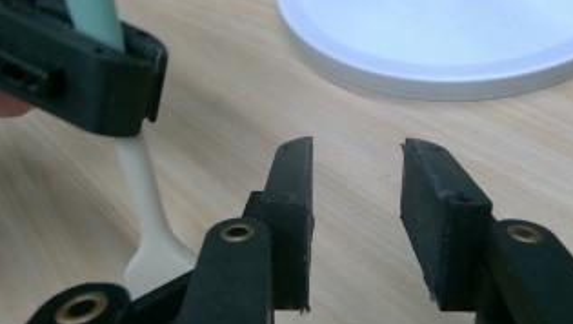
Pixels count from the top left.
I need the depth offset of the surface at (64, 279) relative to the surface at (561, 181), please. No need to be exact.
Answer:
approximately 0.04 meters
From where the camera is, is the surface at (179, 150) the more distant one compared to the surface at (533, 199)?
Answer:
yes
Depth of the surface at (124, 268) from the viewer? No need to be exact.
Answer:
approximately 0.17 meters
